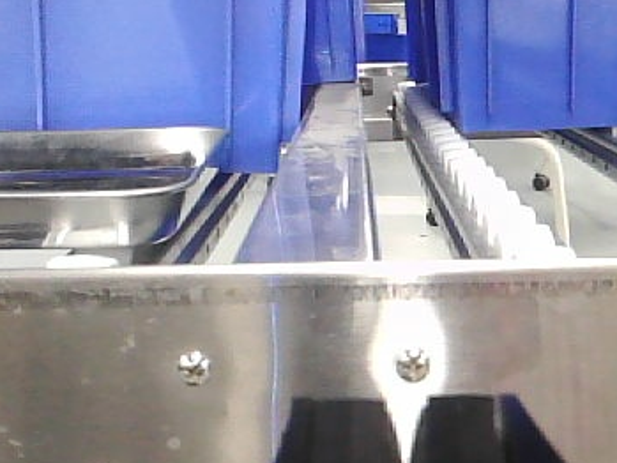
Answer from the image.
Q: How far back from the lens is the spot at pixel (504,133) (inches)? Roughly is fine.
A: 28in
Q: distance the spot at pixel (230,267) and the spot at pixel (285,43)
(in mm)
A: 282mm
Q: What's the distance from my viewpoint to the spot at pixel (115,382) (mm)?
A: 237mm
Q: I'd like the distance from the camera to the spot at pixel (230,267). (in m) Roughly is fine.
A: 0.23m
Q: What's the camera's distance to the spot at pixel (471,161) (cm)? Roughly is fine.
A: 57cm
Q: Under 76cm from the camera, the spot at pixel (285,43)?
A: yes
